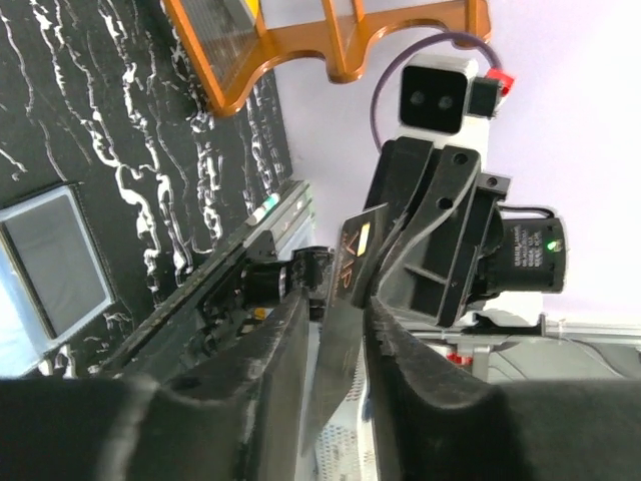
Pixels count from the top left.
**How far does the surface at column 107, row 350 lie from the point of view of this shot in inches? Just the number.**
13.9

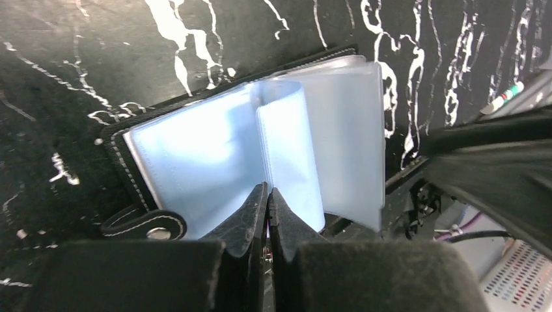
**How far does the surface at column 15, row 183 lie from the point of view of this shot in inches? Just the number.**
4.5

